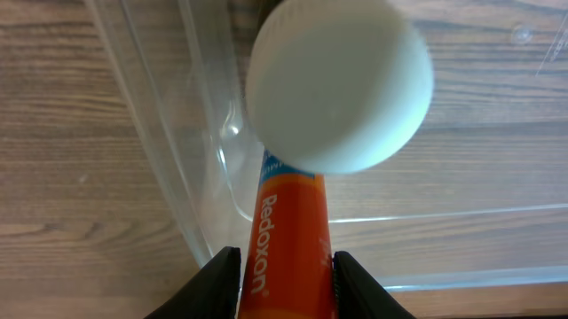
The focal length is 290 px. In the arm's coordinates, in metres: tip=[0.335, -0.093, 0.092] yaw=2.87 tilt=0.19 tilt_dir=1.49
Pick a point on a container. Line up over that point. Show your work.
Container: at (448, 218)
Going straight down, the gripper lands at: (278, 116)
Offset right in the image ≈ 0.143 m
Offset up in the image ≈ -0.098 m
Image right, in the arm's axes = (cos(yaw), sin(yaw)) = (cos(2.87), sin(2.87)) = (-0.963, 0.268)
Image up, in the arm's axes = (-sin(yaw), cos(yaw)) = (-0.268, -0.963)
Move = offset right × image right + offset up × image up = 0.143 × (-0.963, 0.268) + (-0.098) × (-0.268, -0.963) = (-0.111, 0.133) m
Target = tip + move = (0.335, -0.093) + (-0.111, 0.133) = (0.224, 0.040) m
Distance to move = √((-0.111)² + 0.133²) = 0.173 m
Lined up to begin with (within 0.02 m)? 0.173 ≥ 0.02, so no
